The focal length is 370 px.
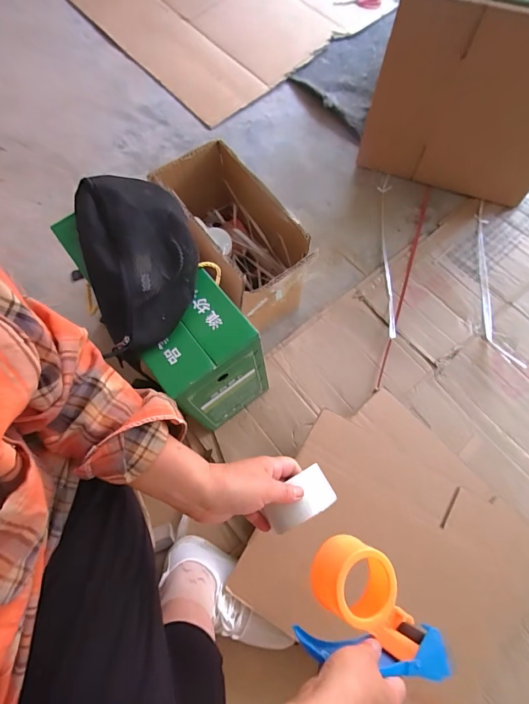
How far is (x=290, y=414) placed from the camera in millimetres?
716

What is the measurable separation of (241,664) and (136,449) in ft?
1.429

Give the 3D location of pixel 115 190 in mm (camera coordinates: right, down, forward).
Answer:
(-205, -224, 510)

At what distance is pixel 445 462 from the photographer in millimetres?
633

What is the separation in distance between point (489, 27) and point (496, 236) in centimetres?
40.8

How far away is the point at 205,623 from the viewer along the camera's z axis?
470 mm

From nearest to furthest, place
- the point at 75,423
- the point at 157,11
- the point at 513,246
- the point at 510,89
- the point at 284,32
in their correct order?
the point at 75,423, the point at 510,89, the point at 513,246, the point at 157,11, the point at 284,32

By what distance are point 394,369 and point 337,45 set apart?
105.6 cm

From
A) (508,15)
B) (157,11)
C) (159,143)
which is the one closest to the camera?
(508,15)

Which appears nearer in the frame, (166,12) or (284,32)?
(166,12)

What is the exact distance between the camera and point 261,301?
622mm

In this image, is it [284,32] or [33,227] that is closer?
[33,227]

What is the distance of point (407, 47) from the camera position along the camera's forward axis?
2.596 feet

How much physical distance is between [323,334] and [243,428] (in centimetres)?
25.4

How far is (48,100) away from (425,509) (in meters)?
1.372

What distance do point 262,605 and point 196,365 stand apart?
1.274ft

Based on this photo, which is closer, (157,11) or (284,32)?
(157,11)

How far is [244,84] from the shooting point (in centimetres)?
103.1

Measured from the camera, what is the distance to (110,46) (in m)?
1.112

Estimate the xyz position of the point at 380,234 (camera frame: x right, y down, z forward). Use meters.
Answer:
(0.274, -0.279, 0.877)

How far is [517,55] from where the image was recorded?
72.0 centimetres

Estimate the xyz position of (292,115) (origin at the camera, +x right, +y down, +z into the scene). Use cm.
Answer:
(7.9, -66.6, 104.2)

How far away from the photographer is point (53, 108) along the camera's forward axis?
102.7cm
